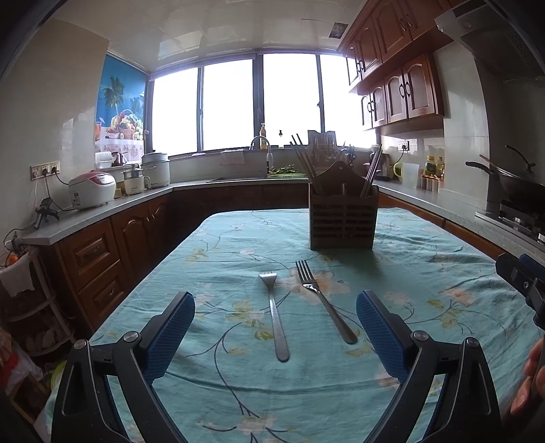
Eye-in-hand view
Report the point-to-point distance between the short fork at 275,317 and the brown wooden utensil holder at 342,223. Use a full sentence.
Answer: The Euclidean distance from the short fork at 275,317 to the brown wooden utensil holder at 342,223 measures 25.4 cm.
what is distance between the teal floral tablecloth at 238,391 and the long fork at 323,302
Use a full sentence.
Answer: The distance separating the teal floral tablecloth at 238,391 and the long fork at 323,302 is roughly 17.6 cm.
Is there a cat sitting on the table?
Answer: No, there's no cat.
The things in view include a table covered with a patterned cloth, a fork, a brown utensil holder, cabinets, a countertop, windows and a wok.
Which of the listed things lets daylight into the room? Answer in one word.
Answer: Windows
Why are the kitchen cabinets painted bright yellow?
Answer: The cabinets aren't yellow; they are a dark reddish-brown.
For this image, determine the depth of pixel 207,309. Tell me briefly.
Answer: Pixel 207,309 has a depth from the camera of 28.9 cm.
